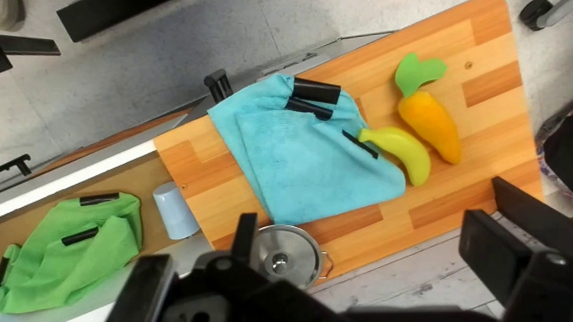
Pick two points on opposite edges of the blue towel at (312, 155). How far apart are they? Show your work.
Physical size ≈ 16.4 cm
Endpoints: (267, 78), (345, 211)
Apparent size = sqrt((345 - 267)^2 + (211 - 78)^2) = 154 px
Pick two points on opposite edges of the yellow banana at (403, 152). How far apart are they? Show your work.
Physical size ≈ 7.6 cm
Endpoints: (375, 129), (429, 173)
Apparent size = sqrt((429 - 375)^2 + (173 - 129)^2) = 70 px
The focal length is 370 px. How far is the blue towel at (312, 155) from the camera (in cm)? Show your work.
Depth = focal length * physical size / apparent size = 370 * 16.4 / 154 = 39.4 cm
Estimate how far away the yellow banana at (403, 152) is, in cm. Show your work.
Depth = focal length * physical size / apparent size = 370 * 7.6 / 70 = 40.2 cm
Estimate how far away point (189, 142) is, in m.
0.406
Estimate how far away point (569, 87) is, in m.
0.966
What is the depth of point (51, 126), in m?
0.927
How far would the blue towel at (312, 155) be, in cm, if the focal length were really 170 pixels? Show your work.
Depth = focal length * physical size / apparent size = 170 * 16.4 / 154 = 18.1 cm
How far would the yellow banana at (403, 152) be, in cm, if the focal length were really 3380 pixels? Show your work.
Depth = focal length * physical size / apparent size = 3380 * 7.6 / 70 = 367.0 cm
